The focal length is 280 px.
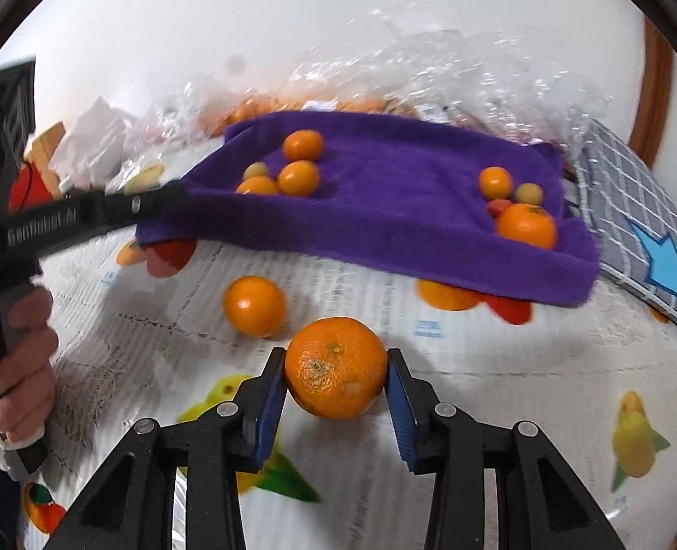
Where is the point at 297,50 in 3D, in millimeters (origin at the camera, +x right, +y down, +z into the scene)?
(-69, -391, 378)

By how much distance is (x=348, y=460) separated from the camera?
0.344ft

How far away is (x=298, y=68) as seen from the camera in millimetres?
363

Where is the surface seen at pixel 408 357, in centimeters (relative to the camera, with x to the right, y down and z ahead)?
(3.7, 4.2, 14.0)

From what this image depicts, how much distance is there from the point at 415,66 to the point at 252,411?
1.501 feet

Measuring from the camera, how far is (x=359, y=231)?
16.7cm

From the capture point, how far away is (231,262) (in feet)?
0.628

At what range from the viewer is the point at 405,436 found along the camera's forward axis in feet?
0.245

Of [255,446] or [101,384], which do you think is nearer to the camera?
[255,446]

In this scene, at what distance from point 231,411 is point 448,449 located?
0.204 ft

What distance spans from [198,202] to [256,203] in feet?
0.172

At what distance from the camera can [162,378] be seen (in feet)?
0.425

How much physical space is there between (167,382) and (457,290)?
181mm

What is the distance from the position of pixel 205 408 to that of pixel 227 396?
14mm

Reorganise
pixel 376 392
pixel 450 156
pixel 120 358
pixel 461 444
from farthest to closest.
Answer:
pixel 450 156, pixel 120 358, pixel 376 392, pixel 461 444

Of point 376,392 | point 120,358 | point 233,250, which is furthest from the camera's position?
point 233,250

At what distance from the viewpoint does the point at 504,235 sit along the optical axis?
16.4 cm

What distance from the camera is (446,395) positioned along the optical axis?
123 mm

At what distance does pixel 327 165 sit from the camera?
0.270 m

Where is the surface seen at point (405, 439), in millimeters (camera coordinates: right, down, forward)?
(20, 50, 74)

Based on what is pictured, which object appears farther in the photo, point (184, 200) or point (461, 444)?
point (184, 200)

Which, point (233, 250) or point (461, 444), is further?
point (233, 250)

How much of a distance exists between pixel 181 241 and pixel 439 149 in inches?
11.12
